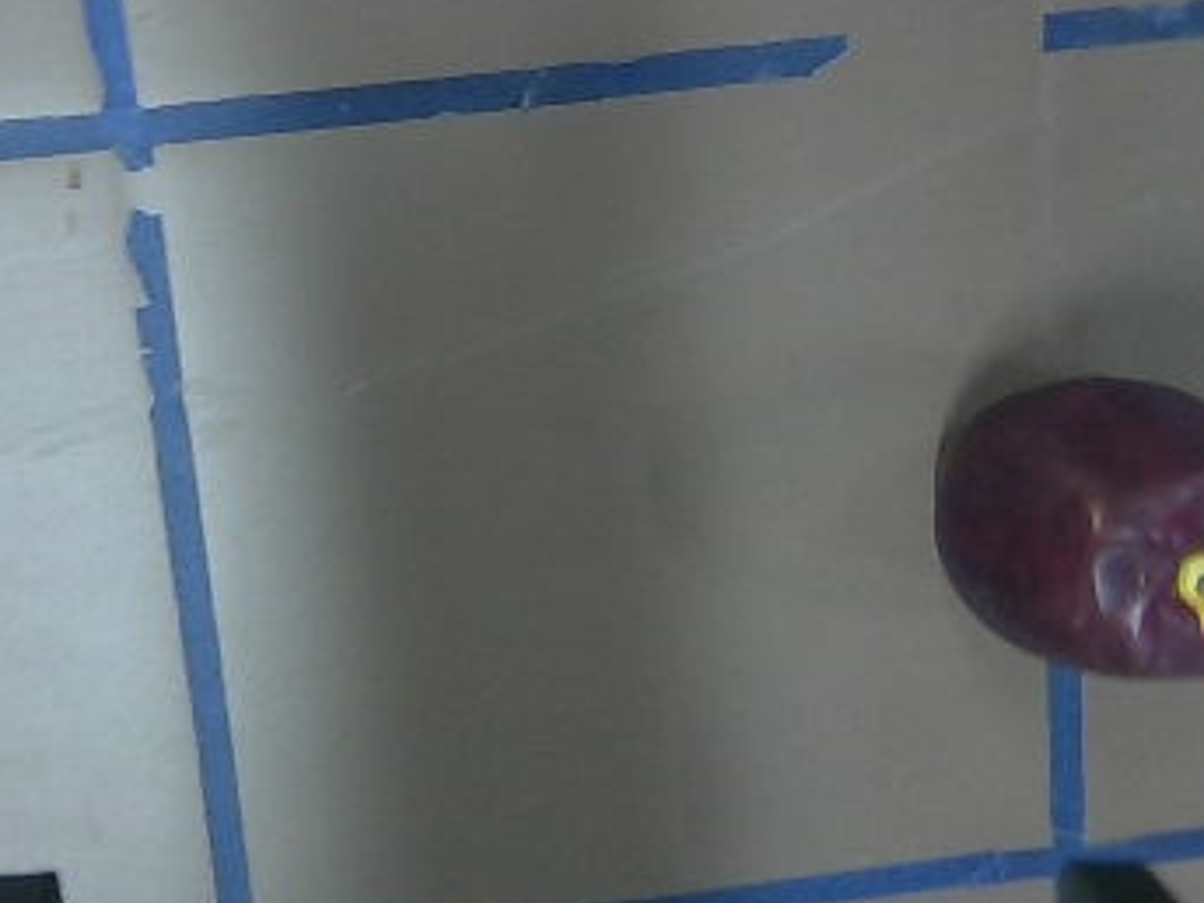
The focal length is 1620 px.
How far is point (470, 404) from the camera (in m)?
0.43
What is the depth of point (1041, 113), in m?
0.42
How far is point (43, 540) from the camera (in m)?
0.44
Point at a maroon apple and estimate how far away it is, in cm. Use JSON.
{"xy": [1111, 530], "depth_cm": 38.0}
